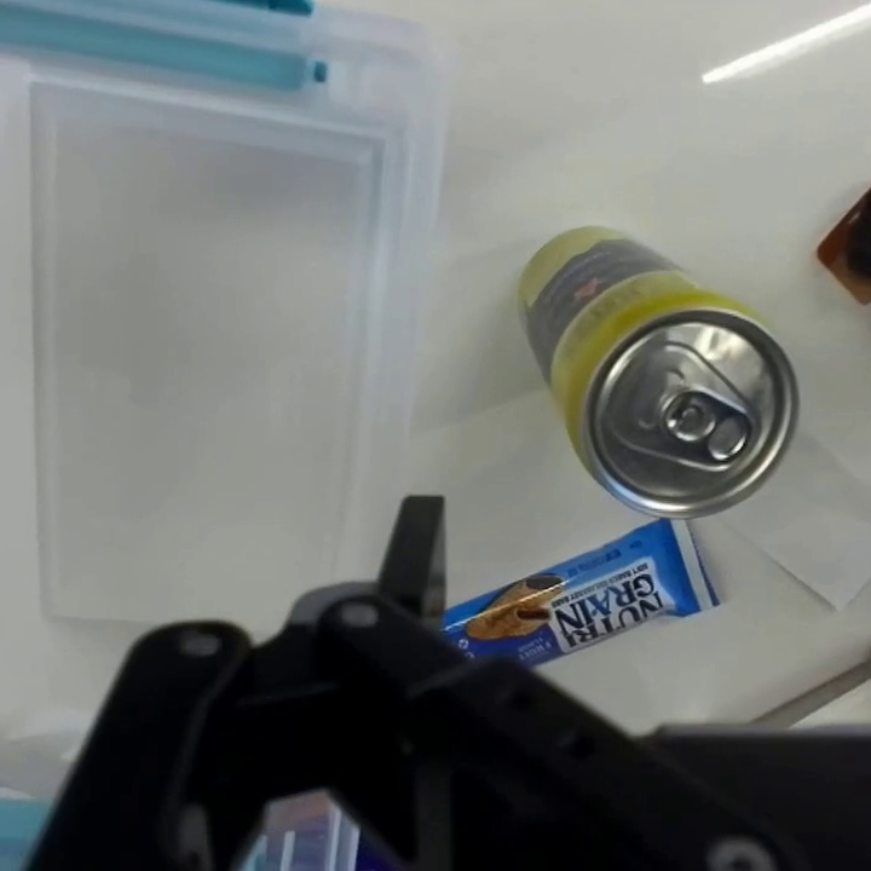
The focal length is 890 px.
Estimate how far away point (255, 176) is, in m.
0.321
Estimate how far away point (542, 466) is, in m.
0.371
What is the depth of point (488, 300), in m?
0.345
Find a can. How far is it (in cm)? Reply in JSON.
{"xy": [665, 367], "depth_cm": 21.1}
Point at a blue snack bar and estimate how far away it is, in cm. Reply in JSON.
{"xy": [633, 582], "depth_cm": 37.9}
